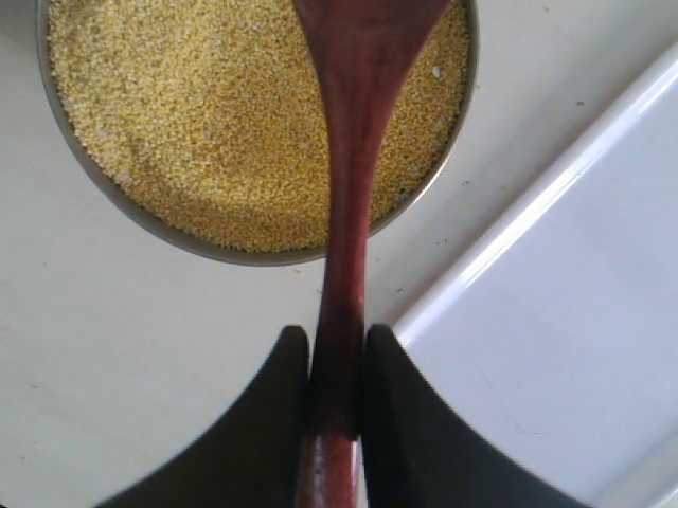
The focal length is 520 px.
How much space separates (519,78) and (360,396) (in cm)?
19.8

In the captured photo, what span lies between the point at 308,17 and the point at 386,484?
0.087m

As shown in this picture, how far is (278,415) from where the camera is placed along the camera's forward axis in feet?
0.268

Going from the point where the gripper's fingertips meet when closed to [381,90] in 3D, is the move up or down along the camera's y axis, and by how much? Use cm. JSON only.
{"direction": "up", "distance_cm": 6.1}

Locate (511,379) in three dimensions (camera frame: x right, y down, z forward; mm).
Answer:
(97, 83, 293)

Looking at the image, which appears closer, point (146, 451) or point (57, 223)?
point (57, 223)

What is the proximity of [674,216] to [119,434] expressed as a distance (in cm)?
32.2

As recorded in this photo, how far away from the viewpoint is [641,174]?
26.3 centimetres

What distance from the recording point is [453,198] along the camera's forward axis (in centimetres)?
26.6

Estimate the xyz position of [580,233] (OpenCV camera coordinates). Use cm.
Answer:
(12.5, 0.1, 27.1)

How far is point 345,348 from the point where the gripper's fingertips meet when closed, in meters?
0.018

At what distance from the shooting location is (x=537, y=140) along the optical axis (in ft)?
0.849

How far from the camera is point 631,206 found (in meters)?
0.267

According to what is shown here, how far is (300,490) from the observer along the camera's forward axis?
10.3 cm

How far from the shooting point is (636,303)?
28.2cm

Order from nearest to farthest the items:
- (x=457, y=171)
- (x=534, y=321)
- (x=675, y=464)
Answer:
(x=457, y=171), (x=534, y=321), (x=675, y=464)

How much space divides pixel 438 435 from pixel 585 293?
0.767 ft

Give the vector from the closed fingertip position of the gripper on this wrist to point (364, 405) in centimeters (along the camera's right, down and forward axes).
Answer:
(0.6, 0.3, -1.5)

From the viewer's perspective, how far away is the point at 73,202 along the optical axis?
263 mm

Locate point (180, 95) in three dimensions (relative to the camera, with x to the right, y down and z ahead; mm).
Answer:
(-58, -51, 195)

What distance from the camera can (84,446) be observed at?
0.301 m

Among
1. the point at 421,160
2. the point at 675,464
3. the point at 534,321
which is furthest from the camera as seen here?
the point at 675,464

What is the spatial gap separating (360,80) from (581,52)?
7.42 inches

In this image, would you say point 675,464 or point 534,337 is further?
point 675,464

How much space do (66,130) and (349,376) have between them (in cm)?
14.4

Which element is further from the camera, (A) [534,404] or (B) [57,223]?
(A) [534,404]

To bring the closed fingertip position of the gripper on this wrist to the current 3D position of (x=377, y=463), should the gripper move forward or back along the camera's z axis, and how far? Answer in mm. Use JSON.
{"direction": "back", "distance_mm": 28}
